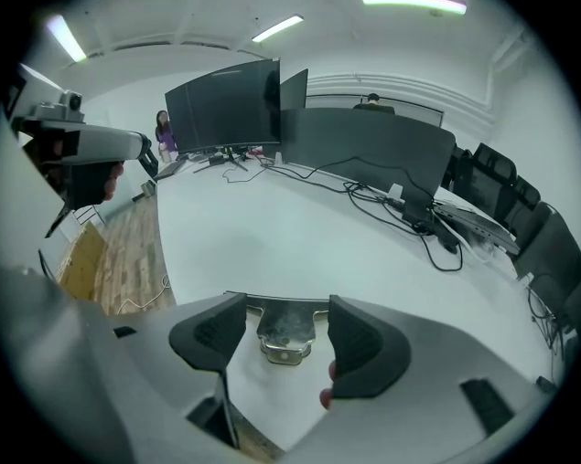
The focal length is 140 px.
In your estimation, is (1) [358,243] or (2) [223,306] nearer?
(2) [223,306]

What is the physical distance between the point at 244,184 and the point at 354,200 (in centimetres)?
37.8

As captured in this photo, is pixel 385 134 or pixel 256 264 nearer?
pixel 256 264

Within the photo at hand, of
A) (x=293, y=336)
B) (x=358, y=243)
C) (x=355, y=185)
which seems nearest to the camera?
(x=293, y=336)

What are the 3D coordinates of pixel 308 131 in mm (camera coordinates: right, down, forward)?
(73, -399, 475)

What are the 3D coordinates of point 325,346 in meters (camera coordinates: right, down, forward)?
(0.041, 0.137, 0.135)

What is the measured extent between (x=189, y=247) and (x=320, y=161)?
530mm

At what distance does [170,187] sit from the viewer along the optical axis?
1.604ft

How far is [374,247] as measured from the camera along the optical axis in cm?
25.1

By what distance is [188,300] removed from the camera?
169 millimetres

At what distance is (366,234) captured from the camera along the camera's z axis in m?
0.280

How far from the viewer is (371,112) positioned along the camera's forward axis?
29.4cm

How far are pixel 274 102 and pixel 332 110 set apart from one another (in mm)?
236

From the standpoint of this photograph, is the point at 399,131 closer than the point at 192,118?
Yes

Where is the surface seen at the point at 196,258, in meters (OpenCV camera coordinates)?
(-0.176, 0.051, 0.228)

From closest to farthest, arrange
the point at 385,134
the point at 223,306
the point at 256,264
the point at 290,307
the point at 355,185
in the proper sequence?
the point at 223,306, the point at 290,307, the point at 256,264, the point at 385,134, the point at 355,185

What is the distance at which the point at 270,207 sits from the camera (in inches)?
13.92

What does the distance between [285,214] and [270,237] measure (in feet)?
0.276

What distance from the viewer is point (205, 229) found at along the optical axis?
0.288 m

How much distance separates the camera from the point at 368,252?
243mm

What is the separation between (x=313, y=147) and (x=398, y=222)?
0.419m

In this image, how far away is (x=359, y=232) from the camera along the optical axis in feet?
0.932

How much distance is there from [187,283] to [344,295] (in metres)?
0.249
